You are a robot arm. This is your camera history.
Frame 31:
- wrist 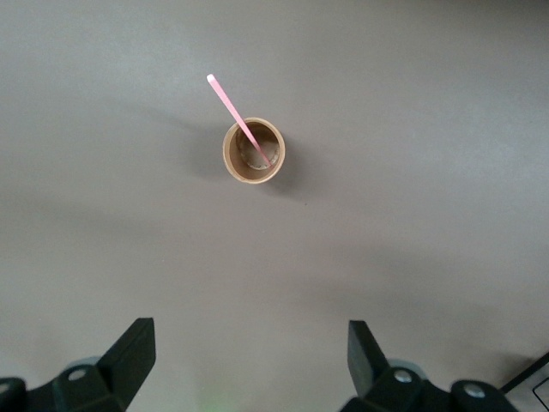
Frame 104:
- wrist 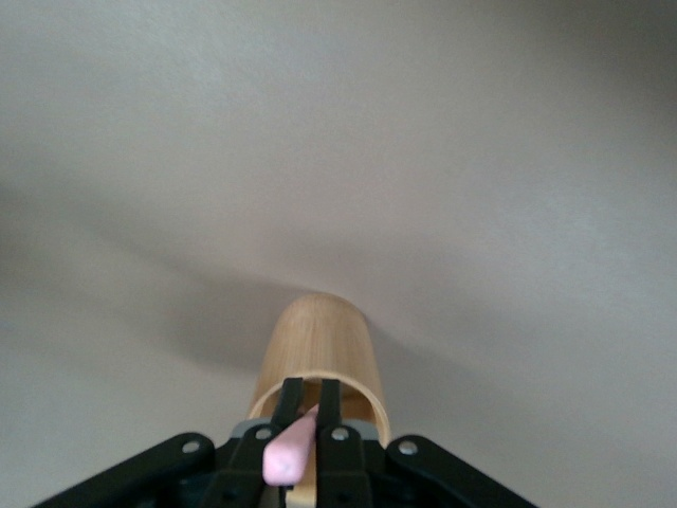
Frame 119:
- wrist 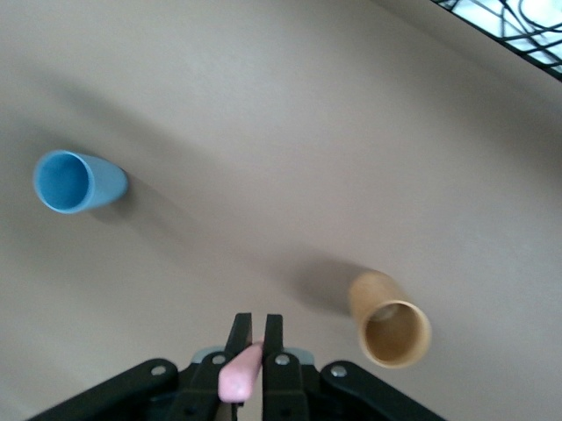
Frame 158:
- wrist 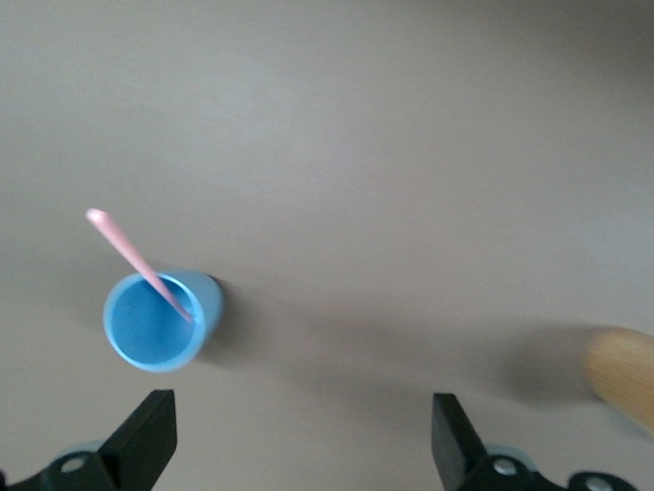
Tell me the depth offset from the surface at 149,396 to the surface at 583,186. It's 28.9 centimeters farther away.
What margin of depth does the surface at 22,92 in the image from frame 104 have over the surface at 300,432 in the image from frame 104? Looks like 17.4 centimeters.
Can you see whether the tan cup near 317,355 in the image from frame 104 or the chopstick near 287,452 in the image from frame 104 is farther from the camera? Probably the tan cup.
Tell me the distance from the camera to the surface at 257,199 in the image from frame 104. The surface at 257,199 in the image from frame 104 sits about 31.5 centimeters away.
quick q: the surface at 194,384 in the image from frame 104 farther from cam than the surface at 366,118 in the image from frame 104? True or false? True
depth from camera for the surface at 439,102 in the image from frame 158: Close to 43.3 centimeters.
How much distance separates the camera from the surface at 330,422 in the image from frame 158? It's 46.2 centimeters away.
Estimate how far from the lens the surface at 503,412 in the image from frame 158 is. The depth is 45.3 centimeters.
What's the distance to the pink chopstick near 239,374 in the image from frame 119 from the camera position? Approximately 10.8 centimeters.
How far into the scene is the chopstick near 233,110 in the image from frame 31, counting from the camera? Depth: 38.0 centimeters.
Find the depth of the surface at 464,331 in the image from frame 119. Looks like 51.3 centimeters.
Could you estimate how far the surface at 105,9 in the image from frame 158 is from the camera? Roughly 44.0 centimeters from the viewpoint.
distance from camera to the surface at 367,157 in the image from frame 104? Maybe 30.9 centimeters.
